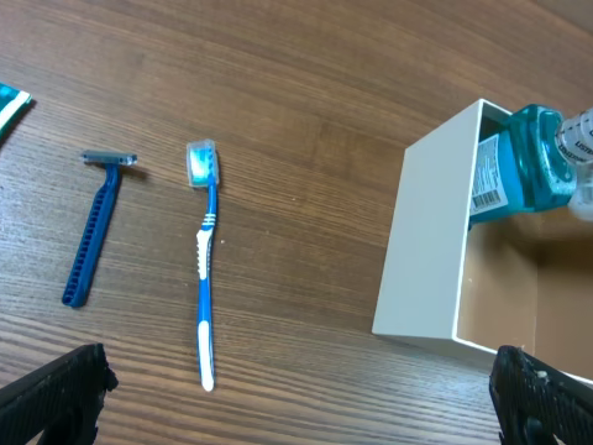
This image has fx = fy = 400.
Euclidean distance the spot at (x=53, y=336) to the spot at (x=146, y=31) (centimetres): 25.0
how much farther the spot at (x=402, y=139) is than the spot at (x=201, y=283) (centimetres): 10.0
depth order the spot at (x=176, y=129) vs the spot at (x=53, y=336) - farther: spot at (x=176, y=129)
camera depth of the spot at (x=77, y=29) (centimetres): 31.9
viewer distance to the spot at (x=71, y=131) (centimetres): 30.0
